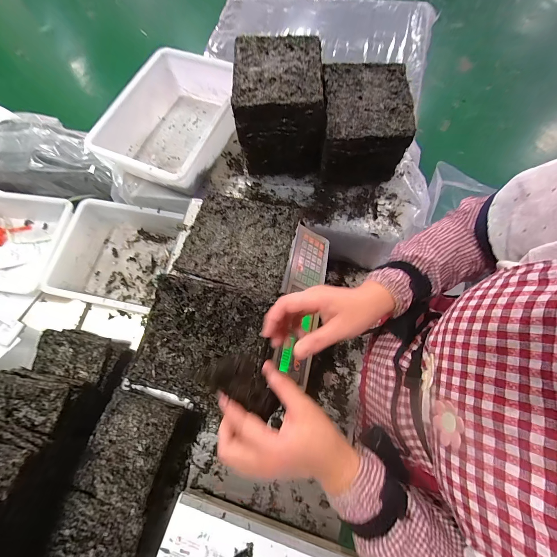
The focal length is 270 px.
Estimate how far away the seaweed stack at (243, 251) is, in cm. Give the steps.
Edges: (190, 228), (289, 256)
Physical size ~ 19.3 cm
Size in pixels = sqrt((289 - 190)**2 + (256 - 228)**2) = 103 px
Distance = focal length * physical size / size in pixels = 270 * 19.3 / 103 = 50.6 cm
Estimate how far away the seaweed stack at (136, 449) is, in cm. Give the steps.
Edges: (154, 398), (112, 504)
Physical size ~ 26.0 cm
Size in pixels = sqrt((154 - 112)**2 + (504 - 398)**2) = 114 px
Distance = focal length * physical size / size in pixels = 270 * 26.0 / 114 = 61.6 cm
